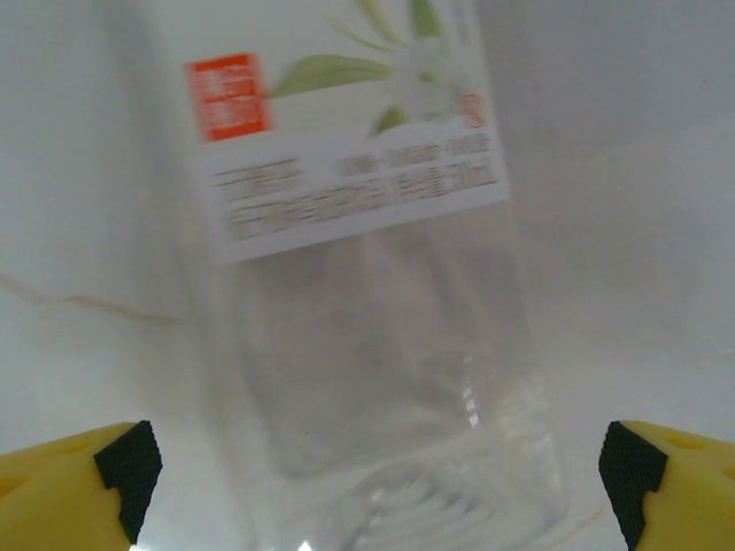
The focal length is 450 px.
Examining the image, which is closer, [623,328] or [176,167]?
[176,167]

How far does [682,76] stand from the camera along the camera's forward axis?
0.143 meters

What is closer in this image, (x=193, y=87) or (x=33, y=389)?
(x=193, y=87)

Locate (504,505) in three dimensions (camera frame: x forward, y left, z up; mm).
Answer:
(141, -43, -73)

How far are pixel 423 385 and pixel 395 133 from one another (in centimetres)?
8.1

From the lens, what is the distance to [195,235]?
0.390 ft

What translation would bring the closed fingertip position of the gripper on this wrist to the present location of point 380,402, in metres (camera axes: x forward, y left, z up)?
(0.038, -0.002, -0.002)

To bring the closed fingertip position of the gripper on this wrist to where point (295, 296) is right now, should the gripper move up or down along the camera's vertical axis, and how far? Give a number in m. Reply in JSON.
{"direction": "up", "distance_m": 0.029}

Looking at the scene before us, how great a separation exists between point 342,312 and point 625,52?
0.389 ft

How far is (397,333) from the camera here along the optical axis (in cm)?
13.1

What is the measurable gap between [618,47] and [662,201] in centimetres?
5.0

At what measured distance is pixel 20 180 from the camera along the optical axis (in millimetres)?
110

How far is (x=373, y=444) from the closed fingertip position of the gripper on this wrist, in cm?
4.1

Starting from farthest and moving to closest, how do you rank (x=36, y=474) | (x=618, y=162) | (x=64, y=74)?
(x=618, y=162), (x=64, y=74), (x=36, y=474)

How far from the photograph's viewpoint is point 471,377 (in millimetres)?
136

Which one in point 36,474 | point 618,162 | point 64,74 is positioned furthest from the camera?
point 618,162

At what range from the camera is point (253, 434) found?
125mm

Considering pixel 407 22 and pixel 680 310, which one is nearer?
pixel 407 22

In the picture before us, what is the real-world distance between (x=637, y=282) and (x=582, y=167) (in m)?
0.042

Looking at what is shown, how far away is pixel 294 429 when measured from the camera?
12.7cm

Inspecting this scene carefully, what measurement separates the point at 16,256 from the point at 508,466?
0.149 m

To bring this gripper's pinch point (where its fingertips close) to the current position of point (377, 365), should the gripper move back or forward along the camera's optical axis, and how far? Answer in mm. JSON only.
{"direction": "forward", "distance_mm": 37}

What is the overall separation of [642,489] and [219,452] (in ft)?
0.330

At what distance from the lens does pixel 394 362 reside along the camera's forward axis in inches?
5.17

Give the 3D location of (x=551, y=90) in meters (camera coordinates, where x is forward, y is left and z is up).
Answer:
(0.135, -0.055, 0.056)

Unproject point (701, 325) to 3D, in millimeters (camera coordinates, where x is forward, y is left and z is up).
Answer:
(151, -112, -17)

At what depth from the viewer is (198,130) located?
0.071 metres
